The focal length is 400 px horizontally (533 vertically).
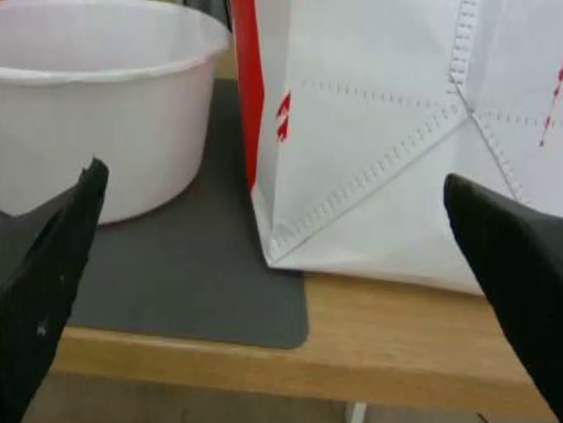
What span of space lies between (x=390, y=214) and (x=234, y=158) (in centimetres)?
18.6

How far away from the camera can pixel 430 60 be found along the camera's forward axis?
22.8cm

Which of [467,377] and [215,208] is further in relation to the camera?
[215,208]

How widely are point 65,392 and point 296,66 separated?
1.118 metres

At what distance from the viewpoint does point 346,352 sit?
0.790ft

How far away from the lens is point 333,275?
285 millimetres

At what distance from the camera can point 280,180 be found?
256mm

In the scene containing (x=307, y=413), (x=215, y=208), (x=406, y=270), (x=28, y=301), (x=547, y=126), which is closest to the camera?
(x=28, y=301)

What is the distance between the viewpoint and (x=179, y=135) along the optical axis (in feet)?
0.961

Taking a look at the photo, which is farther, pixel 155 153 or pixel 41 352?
pixel 155 153

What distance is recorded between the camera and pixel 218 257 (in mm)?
285

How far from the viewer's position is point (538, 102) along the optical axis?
234mm

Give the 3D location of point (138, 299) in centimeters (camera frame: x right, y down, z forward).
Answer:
(-9.0, 4.1, 24.5)

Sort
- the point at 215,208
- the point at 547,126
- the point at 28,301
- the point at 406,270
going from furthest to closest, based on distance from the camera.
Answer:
the point at 215,208, the point at 406,270, the point at 547,126, the point at 28,301

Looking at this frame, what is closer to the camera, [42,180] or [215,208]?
[42,180]

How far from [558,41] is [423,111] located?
7.2 centimetres

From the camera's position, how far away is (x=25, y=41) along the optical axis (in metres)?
0.373

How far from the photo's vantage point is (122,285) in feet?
0.823

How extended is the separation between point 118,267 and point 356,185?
16.0 cm

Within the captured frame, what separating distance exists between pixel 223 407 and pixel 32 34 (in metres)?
0.944

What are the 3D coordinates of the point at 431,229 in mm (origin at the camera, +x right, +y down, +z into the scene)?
(94, 8, 263)

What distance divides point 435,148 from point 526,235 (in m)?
0.158

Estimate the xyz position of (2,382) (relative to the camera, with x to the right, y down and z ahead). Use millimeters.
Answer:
(-52, 24, 70)
